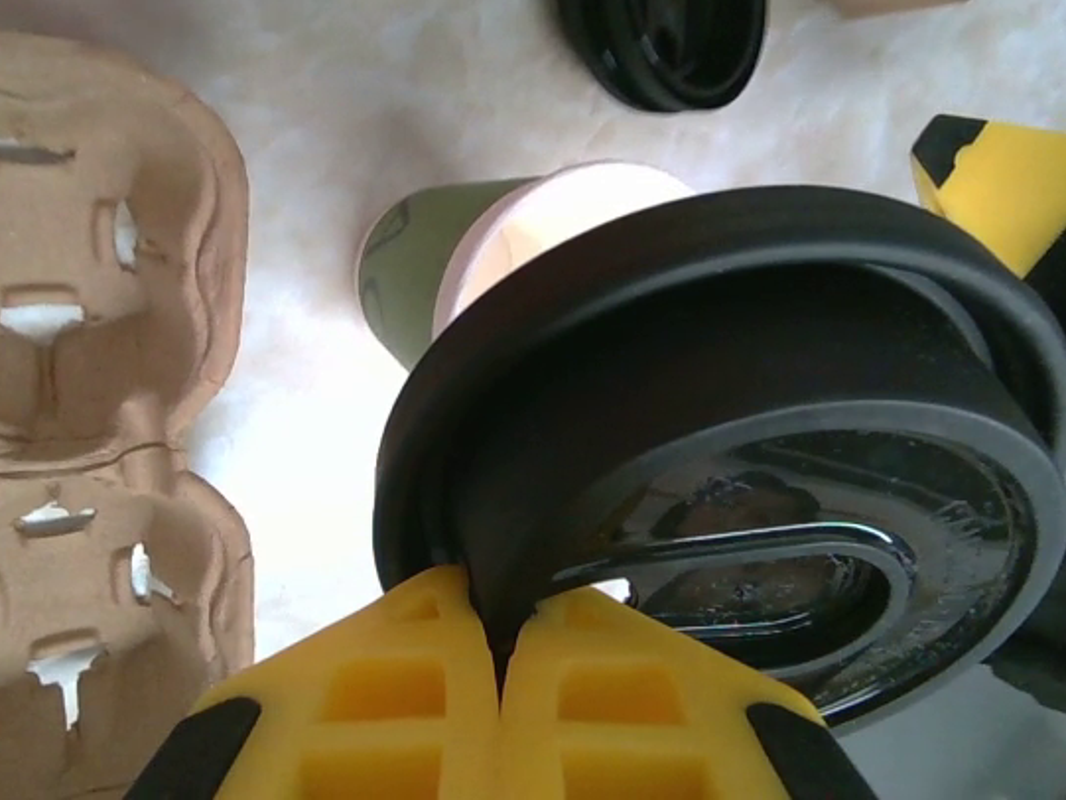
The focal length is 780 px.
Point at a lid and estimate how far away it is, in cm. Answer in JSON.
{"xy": [704, 404], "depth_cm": 7.0}
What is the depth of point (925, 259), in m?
0.075
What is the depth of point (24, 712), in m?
0.236
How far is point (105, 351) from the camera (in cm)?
23.1
